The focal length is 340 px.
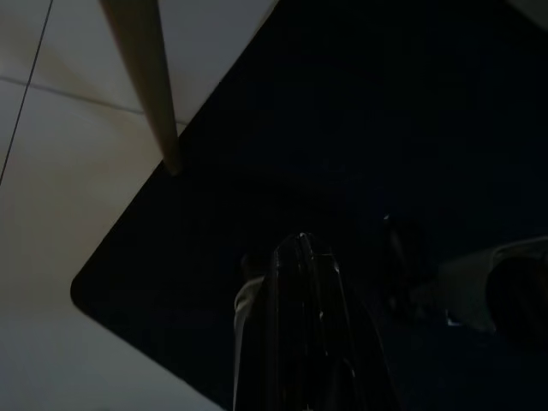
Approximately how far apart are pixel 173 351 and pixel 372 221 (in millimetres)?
445

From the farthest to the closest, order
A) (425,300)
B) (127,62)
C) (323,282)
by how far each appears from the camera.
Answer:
1. (425,300)
2. (127,62)
3. (323,282)

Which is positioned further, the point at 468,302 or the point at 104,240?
the point at 104,240

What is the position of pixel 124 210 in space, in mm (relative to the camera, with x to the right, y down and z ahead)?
(-284, 1, 637)

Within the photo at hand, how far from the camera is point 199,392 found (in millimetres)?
631

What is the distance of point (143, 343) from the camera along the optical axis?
62.3cm

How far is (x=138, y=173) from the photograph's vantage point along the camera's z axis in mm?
642

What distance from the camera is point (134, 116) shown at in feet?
2.120

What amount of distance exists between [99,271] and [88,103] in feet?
1.065

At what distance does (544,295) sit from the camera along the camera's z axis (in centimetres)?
30.3

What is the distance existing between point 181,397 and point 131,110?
21.82 inches

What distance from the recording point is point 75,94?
65.3 centimetres

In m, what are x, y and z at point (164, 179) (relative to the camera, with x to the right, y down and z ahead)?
(-0.209, -0.057, 0.642)

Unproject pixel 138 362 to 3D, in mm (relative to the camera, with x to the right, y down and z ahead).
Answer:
(-254, 283, 623)

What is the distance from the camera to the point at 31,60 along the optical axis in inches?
25.86

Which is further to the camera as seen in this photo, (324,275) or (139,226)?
(139,226)

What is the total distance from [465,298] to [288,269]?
41.7 centimetres

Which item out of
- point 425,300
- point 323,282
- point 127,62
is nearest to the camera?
point 323,282

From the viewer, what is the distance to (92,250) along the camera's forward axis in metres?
0.630

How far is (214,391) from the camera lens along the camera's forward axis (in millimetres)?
631

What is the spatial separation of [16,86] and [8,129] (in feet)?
0.289

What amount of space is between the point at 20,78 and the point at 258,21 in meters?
0.481

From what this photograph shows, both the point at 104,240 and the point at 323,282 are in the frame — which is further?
the point at 104,240
